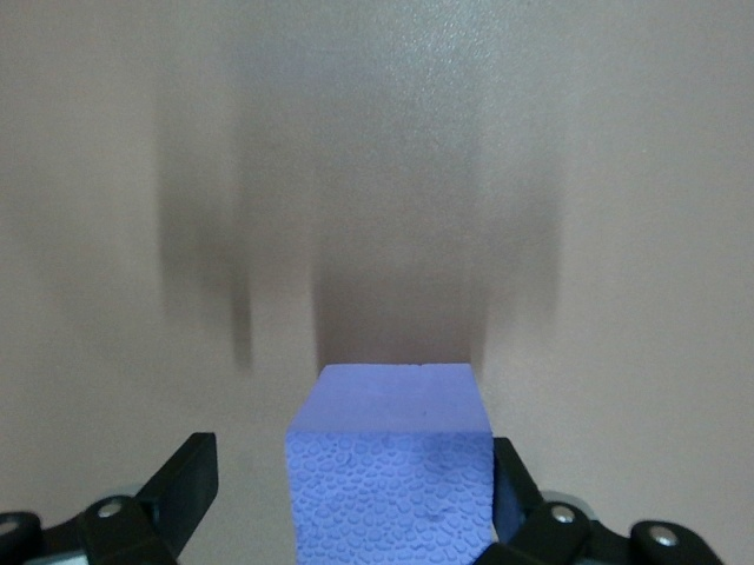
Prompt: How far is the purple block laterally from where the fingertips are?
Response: Right by 1.3 centimetres.

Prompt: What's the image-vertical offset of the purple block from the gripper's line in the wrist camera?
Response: Up by 2.3 centimetres.

